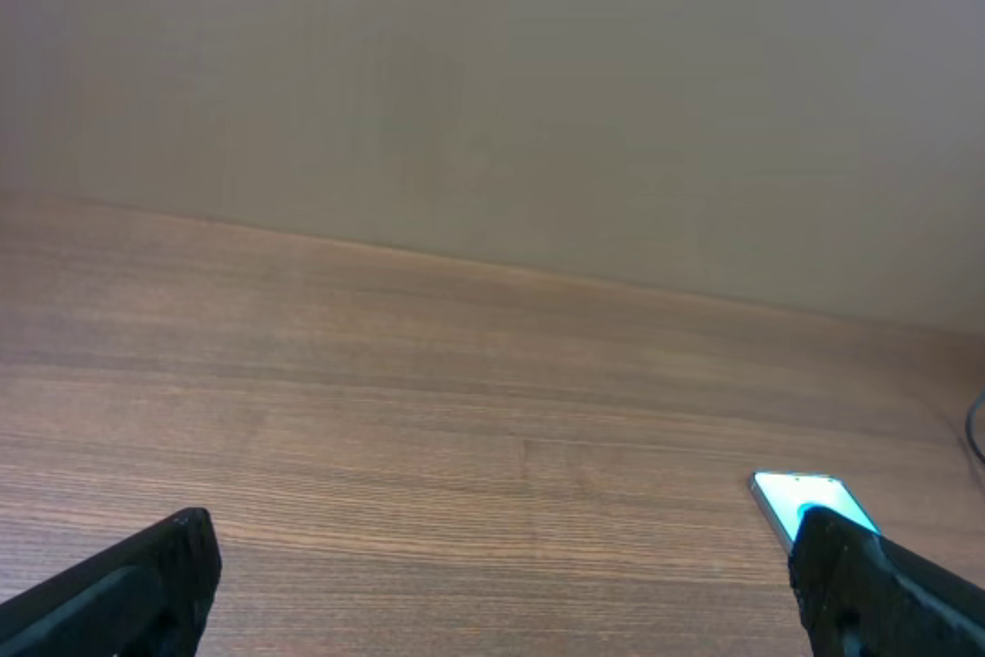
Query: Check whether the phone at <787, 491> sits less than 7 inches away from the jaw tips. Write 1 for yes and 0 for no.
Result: 0
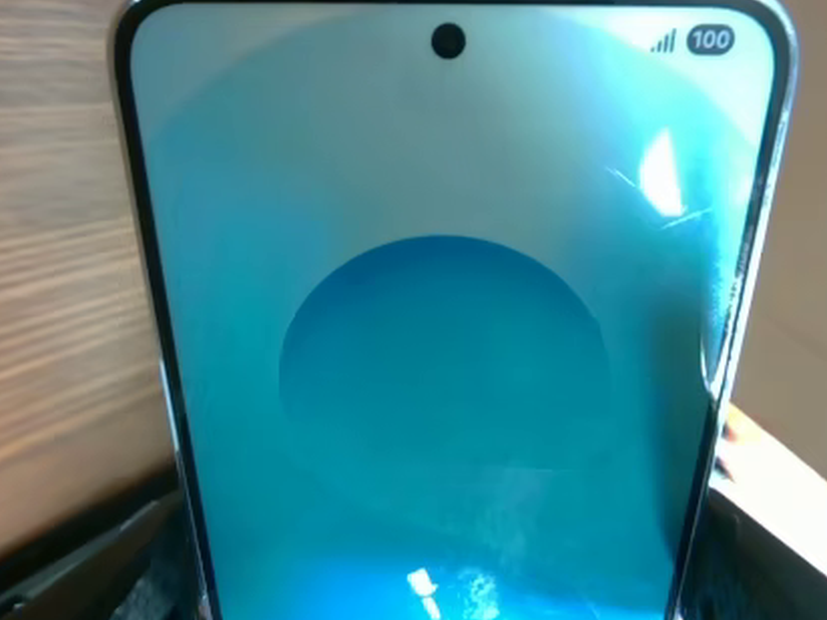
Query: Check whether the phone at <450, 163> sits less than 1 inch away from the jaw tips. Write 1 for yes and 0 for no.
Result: 0
